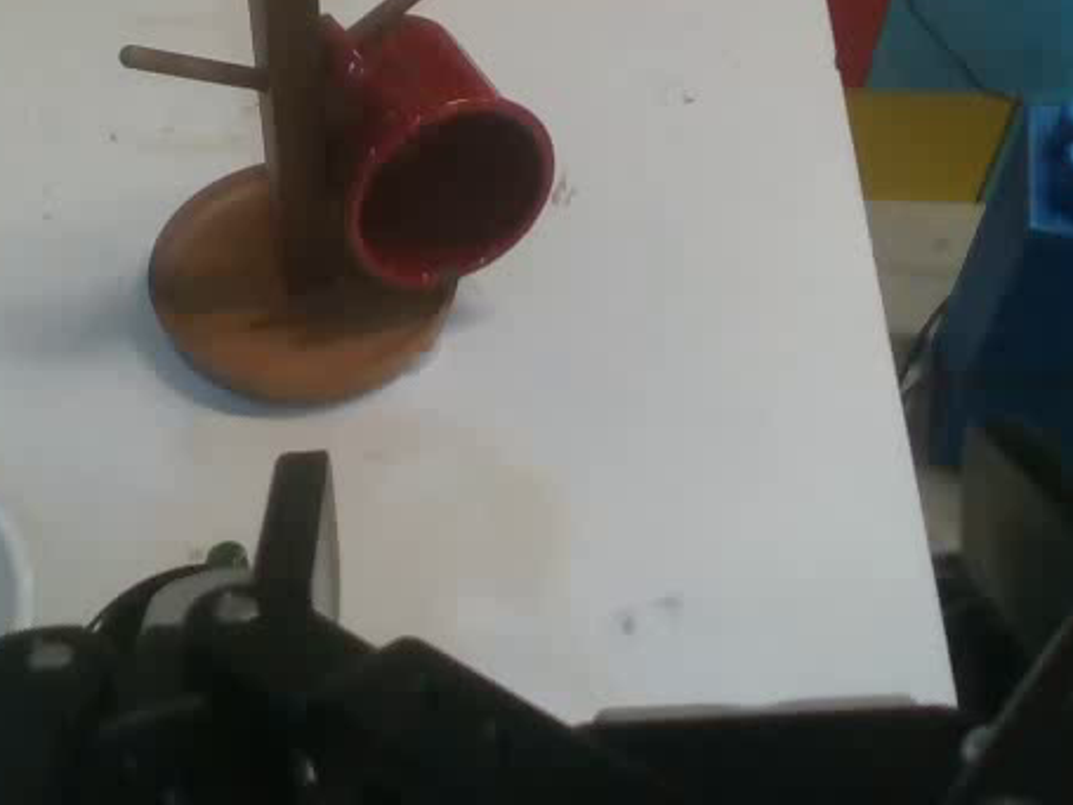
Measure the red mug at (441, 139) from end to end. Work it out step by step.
Real size ≈ 11.7 cm
Endpoints: (431, 22), (453, 276)
Apparent size = sqrt((453 - 431)^2 + (276 - 22)^2) = 255 px
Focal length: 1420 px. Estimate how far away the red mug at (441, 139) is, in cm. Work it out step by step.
Depth = focal length * real size / apparent size = 1420 * 11.7 / 255 = 65.2 cm
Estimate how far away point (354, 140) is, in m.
0.60
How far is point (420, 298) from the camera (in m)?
0.68
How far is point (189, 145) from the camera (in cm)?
76.3
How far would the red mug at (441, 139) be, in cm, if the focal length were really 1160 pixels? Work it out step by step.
Depth = focal length * real size / apparent size = 1160 * 11.7 / 255 = 53.2 cm
